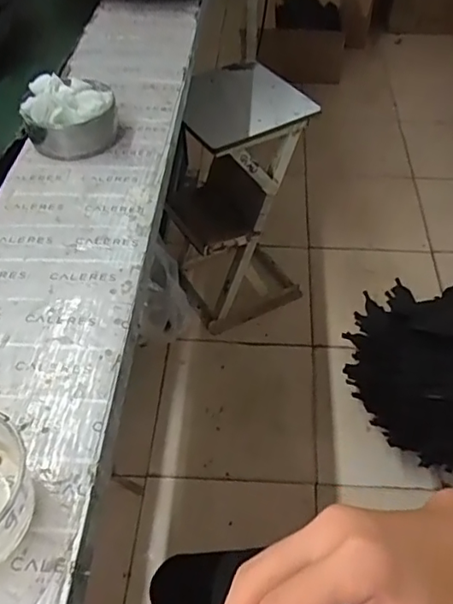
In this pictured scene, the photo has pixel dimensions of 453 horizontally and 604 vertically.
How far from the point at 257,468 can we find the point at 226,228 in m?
0.630

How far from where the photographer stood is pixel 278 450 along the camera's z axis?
139.8cm

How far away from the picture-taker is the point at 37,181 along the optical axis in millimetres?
740

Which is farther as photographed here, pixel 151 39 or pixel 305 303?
pixel 305 303

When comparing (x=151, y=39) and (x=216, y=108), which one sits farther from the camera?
(x=216, y=108)

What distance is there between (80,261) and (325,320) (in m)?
1.128

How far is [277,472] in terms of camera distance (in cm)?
136.5

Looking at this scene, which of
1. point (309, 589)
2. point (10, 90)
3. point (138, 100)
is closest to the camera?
point (309, 589)

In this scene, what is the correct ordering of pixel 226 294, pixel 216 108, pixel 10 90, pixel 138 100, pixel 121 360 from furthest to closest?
1. pixel 226 294
2. pixel 216 108
3. pixel 10 90
4. pixel 138 100
5. pixel 121 360

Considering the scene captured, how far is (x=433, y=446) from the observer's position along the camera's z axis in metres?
1.275

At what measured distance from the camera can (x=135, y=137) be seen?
0.788m

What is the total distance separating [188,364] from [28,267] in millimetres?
974

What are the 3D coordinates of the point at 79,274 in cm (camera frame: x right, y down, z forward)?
(-15.9, -3.0, 62.1)

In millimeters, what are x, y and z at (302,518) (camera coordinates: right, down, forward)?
(170, 481, 1269)

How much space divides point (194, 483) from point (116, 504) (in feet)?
0.597

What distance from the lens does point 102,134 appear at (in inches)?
30.08

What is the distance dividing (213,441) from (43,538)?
1007mm

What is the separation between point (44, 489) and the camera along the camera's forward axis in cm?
46.3

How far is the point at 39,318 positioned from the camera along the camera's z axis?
582mm

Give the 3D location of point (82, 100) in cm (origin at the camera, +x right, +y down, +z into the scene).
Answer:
(-18.1, -25.4, 71.7)

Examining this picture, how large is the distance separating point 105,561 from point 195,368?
523mm

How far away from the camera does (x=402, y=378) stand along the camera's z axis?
53.06 inches

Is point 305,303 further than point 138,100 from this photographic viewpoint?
Yes
